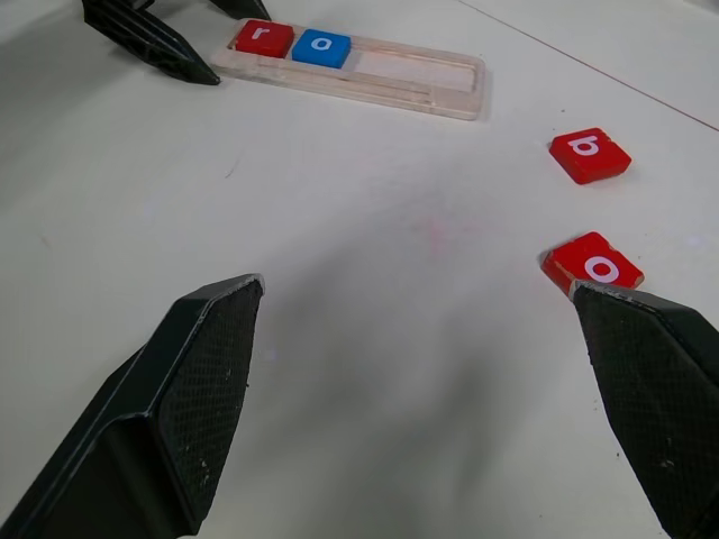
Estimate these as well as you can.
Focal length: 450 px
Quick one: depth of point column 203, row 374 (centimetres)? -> 7.0 cm
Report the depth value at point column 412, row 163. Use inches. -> 10.0 in
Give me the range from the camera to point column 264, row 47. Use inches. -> 11.3 in
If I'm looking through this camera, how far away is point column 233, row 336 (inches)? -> 3.3 in
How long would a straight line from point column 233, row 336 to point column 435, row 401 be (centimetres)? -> 10.7 cm
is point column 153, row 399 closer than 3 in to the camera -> Yes
